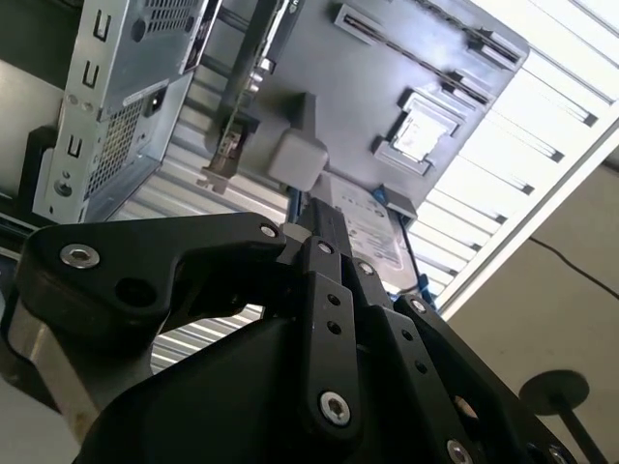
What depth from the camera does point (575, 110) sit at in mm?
342

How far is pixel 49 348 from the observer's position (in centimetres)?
6.7

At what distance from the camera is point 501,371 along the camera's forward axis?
174.8cm

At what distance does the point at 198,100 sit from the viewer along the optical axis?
1.117 feet

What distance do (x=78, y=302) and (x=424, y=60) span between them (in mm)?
323

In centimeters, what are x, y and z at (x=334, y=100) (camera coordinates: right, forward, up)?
(2.2, 33.2, 11.4)

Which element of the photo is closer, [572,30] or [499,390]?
[499,390]

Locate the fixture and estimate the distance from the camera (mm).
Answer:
(368,87), 326 mm

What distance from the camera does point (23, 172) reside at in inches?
7.75

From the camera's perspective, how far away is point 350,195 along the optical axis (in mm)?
340

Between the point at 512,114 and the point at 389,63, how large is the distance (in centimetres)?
12.6

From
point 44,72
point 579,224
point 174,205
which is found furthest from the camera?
point 579,224

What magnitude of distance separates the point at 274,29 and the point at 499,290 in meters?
1.506

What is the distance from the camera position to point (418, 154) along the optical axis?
13.59 inches

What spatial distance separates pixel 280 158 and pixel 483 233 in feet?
0.934

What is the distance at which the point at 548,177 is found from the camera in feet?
1.235

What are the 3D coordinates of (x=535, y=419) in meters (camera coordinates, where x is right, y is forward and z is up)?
(0.052, 0.087, -0.043)

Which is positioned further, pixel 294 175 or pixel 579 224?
pixel 579 224
